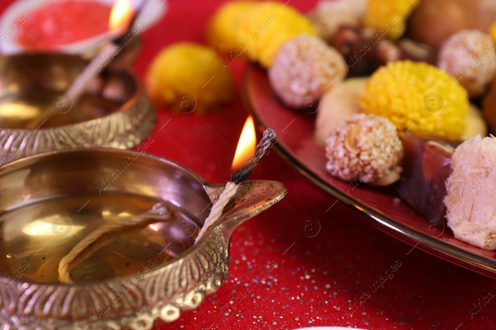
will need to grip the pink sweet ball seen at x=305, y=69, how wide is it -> Something like 33 mm.
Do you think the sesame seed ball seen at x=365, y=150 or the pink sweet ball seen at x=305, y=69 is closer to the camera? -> The closer one is the sesame seed ball.
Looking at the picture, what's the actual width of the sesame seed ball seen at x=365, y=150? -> Looks like 28 mm.
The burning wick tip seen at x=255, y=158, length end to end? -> Approximately 20 mm.
